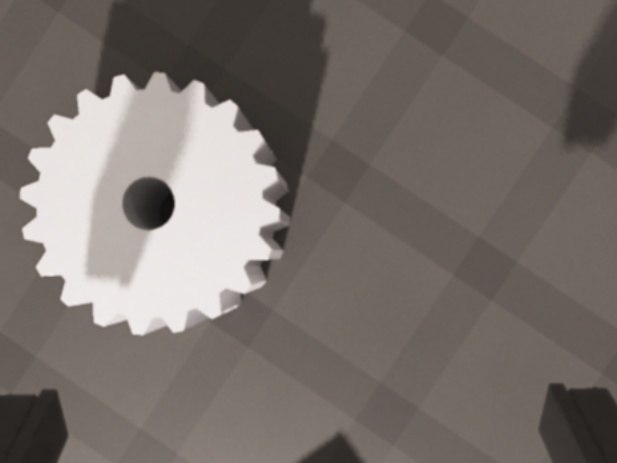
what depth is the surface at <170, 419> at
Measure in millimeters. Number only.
129

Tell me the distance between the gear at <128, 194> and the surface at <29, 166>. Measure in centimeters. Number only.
3.4

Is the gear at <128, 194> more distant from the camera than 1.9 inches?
yes

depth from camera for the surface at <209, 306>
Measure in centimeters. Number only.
10.7

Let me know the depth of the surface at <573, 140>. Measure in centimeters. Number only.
12.7

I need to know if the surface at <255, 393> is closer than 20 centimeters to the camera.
yes

